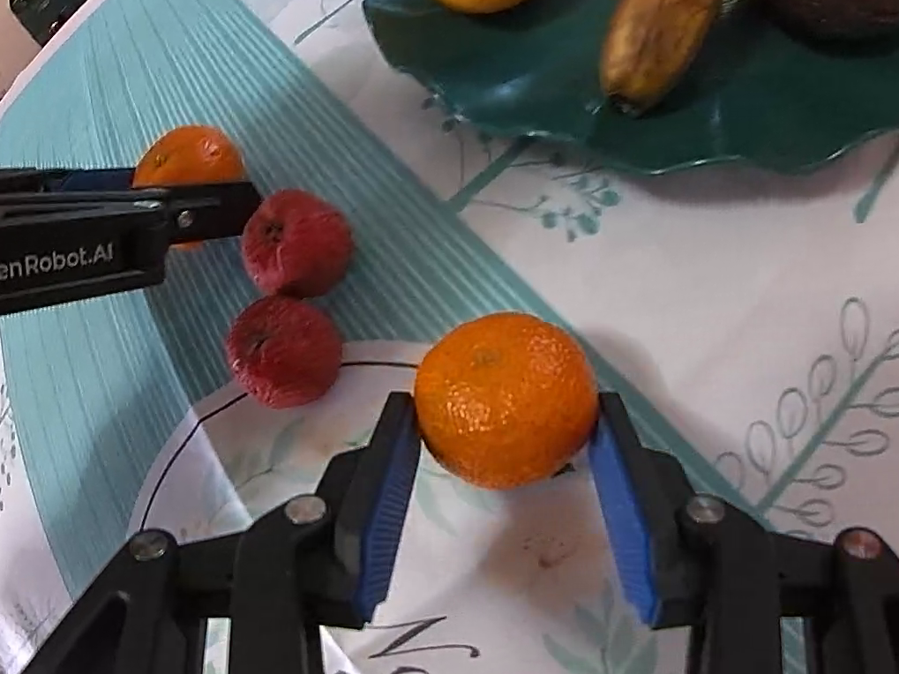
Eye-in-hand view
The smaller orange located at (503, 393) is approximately 0.038 m in width.
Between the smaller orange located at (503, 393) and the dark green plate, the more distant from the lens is the dark green plate.
